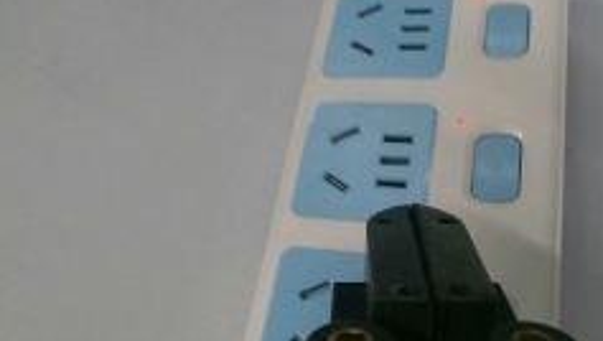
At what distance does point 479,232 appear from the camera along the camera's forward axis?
0.405ft

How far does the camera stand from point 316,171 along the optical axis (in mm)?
144

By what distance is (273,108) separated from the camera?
7.58 inches

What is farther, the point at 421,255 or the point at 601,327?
the point at 601,327

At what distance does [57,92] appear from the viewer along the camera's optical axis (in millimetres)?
229

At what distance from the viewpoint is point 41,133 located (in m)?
0.221

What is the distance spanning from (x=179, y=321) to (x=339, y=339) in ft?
0.356

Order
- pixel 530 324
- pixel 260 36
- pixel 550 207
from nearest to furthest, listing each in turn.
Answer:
1. pixel 530 324
2. pixel 550 207
3. pixel 260 36

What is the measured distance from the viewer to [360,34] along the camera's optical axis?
160 millimetres

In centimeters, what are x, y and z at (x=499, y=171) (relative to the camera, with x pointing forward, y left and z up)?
(12.9, -4.8, 0.0)

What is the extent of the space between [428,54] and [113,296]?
4.80 inches

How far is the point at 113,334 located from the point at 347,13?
120mm

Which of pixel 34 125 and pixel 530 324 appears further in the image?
pixel 34 125

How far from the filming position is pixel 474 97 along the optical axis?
0.457ft

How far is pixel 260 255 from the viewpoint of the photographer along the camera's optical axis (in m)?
0.169

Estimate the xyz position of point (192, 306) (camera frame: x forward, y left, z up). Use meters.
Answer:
(0.169, 0.033, -0.041)

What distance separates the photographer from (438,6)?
0.156 m

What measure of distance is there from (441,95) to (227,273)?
82mm

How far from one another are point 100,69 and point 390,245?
175mm

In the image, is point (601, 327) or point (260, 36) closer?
point (601, 327)

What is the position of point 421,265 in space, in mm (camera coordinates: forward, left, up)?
(81, -18, -14)

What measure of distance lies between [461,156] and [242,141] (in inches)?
3.24

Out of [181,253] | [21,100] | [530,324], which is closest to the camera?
[530,324]
